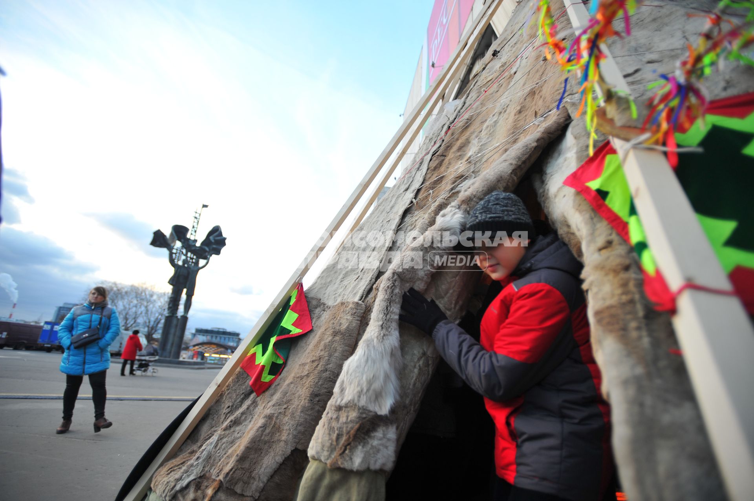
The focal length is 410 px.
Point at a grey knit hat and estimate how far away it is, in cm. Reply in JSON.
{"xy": [500, 215], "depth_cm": 135.4}
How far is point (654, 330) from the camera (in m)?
0.909
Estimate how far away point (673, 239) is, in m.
0.844
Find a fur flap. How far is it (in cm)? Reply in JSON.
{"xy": [383, 325], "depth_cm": 143.3}
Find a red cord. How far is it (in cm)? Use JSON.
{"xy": [702, 288], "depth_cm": 79.0}
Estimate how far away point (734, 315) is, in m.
0.768
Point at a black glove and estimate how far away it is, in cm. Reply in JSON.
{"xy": [421, 312], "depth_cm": 146.3}
